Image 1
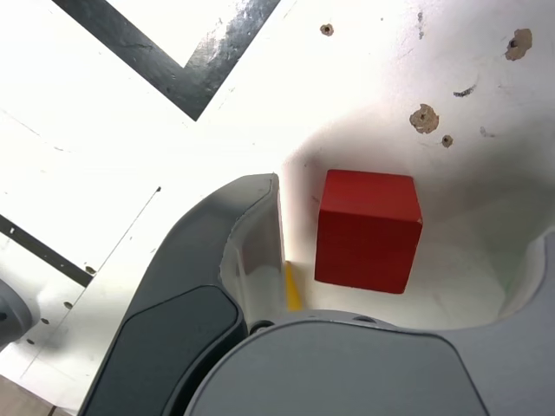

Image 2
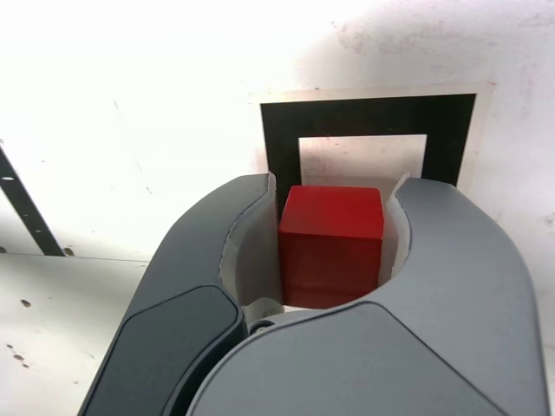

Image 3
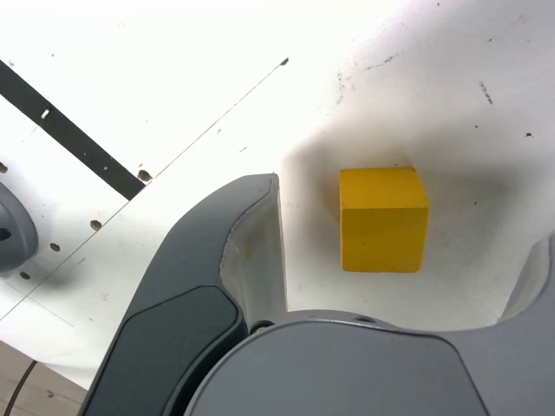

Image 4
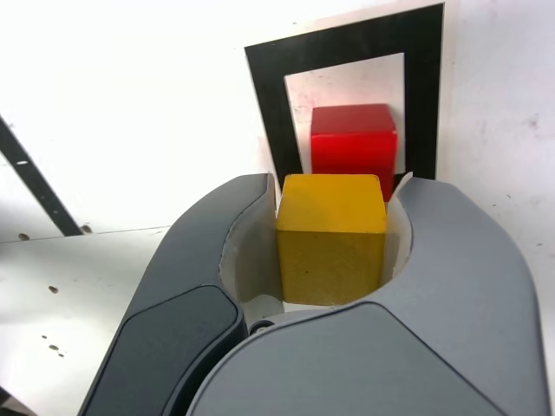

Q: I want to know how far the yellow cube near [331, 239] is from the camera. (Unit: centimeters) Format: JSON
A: {"estimate_cm": 11.7}
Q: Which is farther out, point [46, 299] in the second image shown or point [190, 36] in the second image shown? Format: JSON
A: {"estimate": "point [46, 299] in the second image shown"}
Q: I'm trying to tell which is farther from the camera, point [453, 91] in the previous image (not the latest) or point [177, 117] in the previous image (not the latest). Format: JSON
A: {"estimate": "point [177, 117] in the previous image (not the latest)"}
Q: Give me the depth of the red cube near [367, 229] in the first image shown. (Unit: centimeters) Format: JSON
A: {"estimate_cm": 13.6}
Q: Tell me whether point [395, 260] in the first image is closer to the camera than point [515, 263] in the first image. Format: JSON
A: {"estimate": true}
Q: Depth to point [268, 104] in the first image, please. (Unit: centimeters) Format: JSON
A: {"estimate_cm": 15.8}
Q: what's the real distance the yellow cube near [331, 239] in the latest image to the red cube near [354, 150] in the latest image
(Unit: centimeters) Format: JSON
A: {"estimate_cm": 6.0}
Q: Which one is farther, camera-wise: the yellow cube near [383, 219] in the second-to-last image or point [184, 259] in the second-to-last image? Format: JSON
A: {"estimate": "yellow cube near [383, 219] in the second-to-last image"}
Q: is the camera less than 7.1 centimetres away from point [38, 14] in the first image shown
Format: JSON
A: {"estimate": false}
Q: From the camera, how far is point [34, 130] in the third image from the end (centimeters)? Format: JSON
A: {"estimate_cm": 19.9}
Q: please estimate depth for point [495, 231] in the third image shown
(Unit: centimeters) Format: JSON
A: {"estimate_cm": 19.7}
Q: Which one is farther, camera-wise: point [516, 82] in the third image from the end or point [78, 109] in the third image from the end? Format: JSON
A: {"estimate": "point [78, 109] in the third image from the end"}
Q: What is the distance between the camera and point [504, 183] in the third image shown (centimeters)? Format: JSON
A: {"estimate_cm": 18.0}
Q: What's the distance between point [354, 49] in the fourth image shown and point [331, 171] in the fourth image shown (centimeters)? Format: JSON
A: {"estimate_cm": 6.4}
